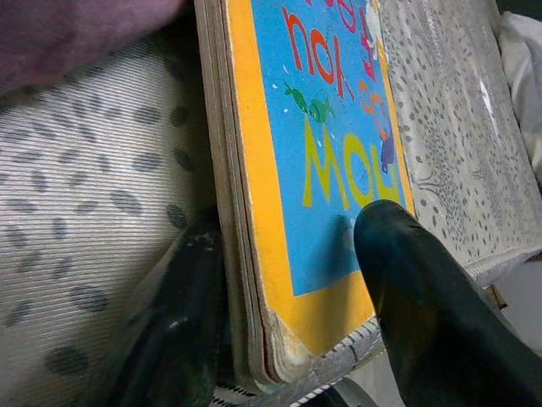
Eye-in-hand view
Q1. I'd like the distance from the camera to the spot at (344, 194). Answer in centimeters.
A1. about 12.3 centimeters

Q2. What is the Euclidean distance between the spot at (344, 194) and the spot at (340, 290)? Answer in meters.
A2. about 0.035 meters

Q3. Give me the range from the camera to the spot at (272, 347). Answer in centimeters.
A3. about 7.5 centimeters

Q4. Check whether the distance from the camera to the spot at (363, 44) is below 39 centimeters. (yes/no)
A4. yes

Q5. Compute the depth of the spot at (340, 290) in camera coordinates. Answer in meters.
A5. about 0.105 meters

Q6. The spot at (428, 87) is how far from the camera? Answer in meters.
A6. about 0.282 meters

